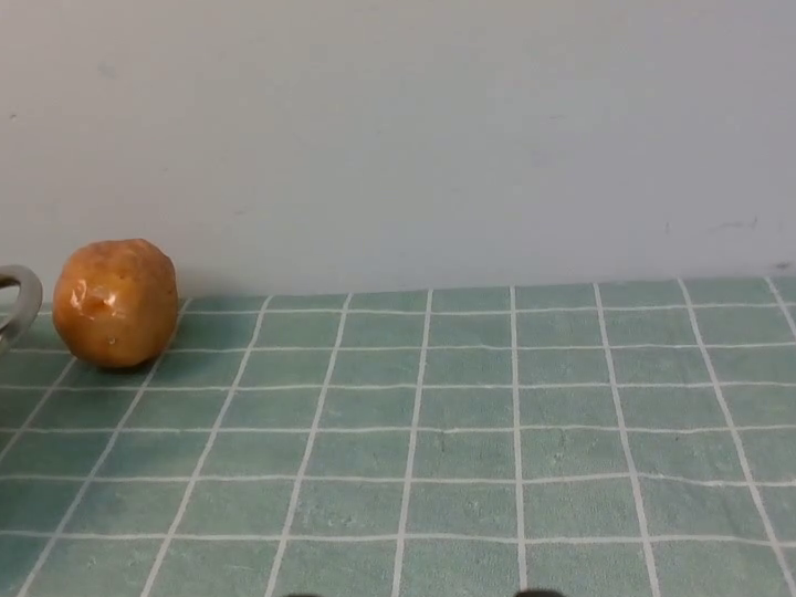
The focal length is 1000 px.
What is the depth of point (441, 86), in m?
0.48
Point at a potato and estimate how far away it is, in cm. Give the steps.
Position in the image: (114, 293)
Edges: (114, 241), (114, 367)
Size in the image = 367 - 241 = 126 px
Actual size ~ 6.2 cm
Distance = focal length * actual size / size in the image = 1000 * 6.2 / 126 = 49.2 cm
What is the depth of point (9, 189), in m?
0.54
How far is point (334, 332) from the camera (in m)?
0.53
